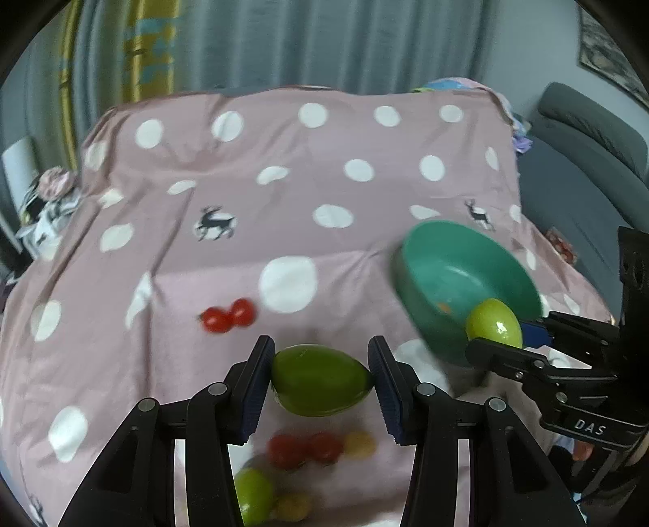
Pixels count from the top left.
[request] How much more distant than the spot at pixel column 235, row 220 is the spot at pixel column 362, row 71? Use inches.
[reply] 16.1 in
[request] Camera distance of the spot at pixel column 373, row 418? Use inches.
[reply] 7.9 in
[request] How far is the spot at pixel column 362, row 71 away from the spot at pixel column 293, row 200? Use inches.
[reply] 33.3 in
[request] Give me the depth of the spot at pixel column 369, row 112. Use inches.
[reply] 21.1 in
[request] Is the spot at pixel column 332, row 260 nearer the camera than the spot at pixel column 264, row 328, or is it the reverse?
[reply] the spot at pixel column 264, row 328
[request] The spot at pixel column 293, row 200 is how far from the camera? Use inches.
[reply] 17.2 in
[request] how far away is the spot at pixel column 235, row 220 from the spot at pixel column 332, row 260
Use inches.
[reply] 7.2 in
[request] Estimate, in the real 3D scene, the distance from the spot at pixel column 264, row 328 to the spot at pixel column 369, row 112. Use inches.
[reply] 23.0 in
